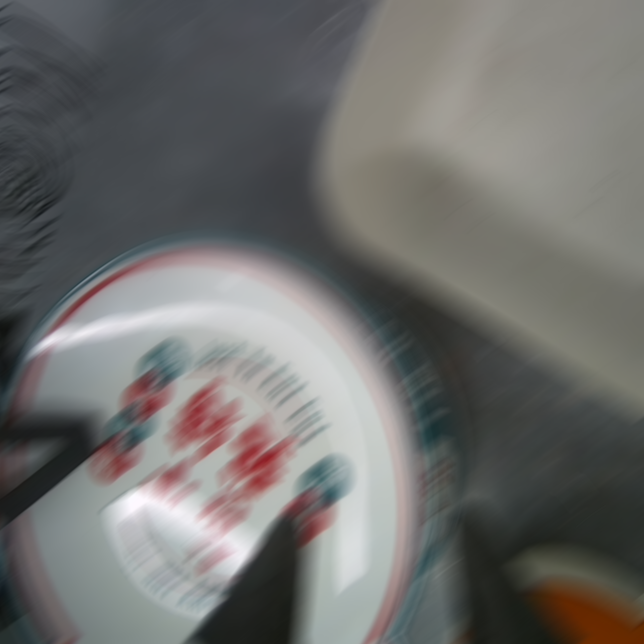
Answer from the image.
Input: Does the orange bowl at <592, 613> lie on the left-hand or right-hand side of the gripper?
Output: right
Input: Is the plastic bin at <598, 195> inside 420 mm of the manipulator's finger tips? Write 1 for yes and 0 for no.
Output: 1
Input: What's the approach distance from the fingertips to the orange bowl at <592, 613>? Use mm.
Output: 17
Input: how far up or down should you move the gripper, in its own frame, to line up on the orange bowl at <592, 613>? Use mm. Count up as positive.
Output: -77
